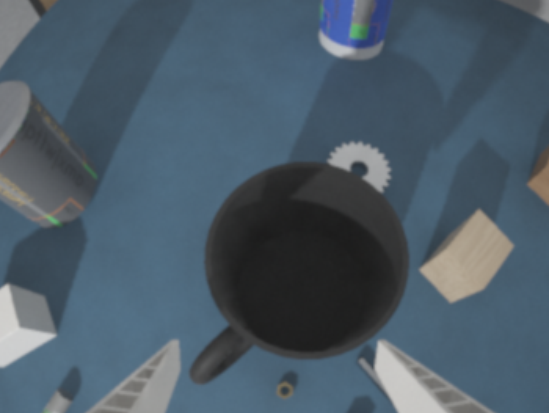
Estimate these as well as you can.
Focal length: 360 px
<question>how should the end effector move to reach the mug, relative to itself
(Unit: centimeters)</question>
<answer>right: 2.1 cm; up: 1.4 cm; forward: 10.8 cm</answer>
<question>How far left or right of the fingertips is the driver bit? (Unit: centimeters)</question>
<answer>right: 6.5 cm</answer>
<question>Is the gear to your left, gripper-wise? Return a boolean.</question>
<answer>false</answer>
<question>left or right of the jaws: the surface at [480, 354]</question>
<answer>right</answer>
